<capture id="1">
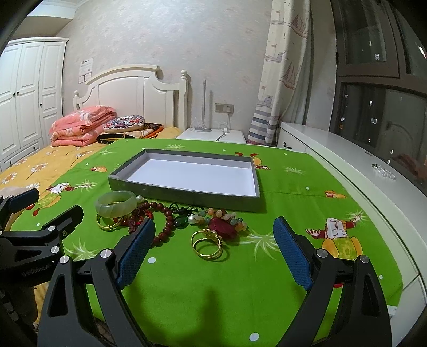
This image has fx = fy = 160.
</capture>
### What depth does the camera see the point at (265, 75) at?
103.7 centimeters

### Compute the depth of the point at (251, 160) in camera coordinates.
40.0 centimeters

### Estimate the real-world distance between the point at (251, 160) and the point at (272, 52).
110.4 centimeters

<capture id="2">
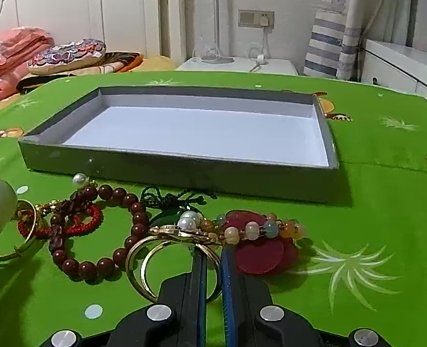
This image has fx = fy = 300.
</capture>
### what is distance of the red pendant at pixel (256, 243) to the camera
16.2 centimeters

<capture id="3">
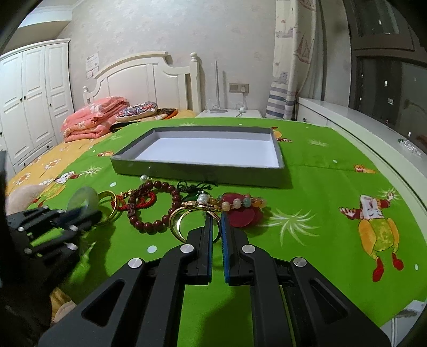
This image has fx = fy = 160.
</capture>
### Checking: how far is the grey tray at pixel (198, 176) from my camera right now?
23.5 centimeters

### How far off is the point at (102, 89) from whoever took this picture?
139.1 centimeters

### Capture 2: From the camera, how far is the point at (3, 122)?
39.0 centimeters

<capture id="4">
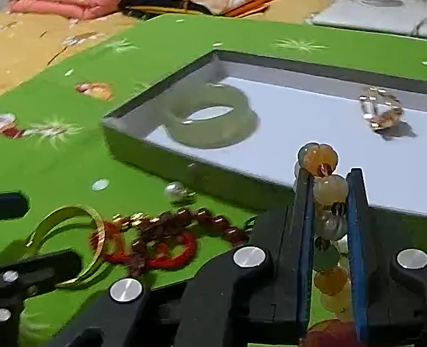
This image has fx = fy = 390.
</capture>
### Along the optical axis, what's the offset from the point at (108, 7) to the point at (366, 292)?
-127.9 centimeters

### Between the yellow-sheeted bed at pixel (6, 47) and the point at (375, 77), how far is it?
127.1 centimeters

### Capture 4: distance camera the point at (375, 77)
32.2 centimeters

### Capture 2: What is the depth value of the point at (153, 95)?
38.1 centimeters

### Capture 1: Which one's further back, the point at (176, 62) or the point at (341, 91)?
the point at (176, 62)

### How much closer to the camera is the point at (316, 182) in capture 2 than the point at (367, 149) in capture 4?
7.0 centimeters

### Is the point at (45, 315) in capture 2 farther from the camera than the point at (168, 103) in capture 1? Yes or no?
no

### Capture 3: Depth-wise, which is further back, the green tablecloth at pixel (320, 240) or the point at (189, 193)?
the point at (189, 193)

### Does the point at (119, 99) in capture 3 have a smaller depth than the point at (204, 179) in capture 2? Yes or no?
no

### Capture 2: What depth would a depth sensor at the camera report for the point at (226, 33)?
137.7 centimeters

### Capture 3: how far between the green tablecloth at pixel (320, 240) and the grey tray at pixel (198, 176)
18.0 centimeters

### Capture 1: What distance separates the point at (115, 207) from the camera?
21.0 centimeters

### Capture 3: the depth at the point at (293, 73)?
71.0 centimeters

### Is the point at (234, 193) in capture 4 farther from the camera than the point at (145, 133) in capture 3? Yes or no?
no

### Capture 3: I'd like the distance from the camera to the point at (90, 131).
112.2 centimeters

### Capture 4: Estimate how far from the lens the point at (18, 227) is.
26.6 centimeters

